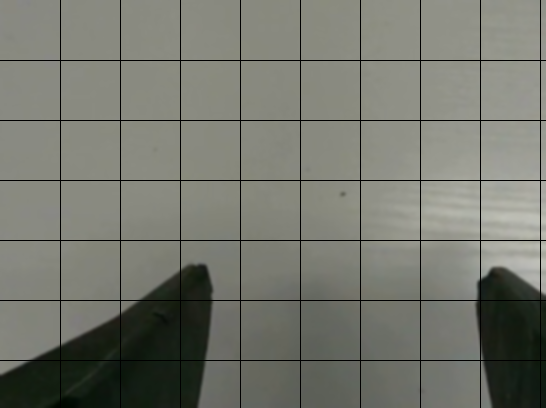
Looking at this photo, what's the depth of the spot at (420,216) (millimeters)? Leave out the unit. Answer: 278
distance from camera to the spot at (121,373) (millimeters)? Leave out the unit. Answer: 94
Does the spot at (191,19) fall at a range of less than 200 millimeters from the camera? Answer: No.
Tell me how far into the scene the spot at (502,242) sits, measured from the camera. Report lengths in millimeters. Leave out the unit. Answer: 269
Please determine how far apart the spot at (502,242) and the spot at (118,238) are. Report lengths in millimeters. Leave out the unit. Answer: 169
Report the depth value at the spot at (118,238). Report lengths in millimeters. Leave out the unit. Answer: 311
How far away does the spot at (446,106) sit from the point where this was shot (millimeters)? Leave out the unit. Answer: 280
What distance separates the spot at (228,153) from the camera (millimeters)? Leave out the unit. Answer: 302
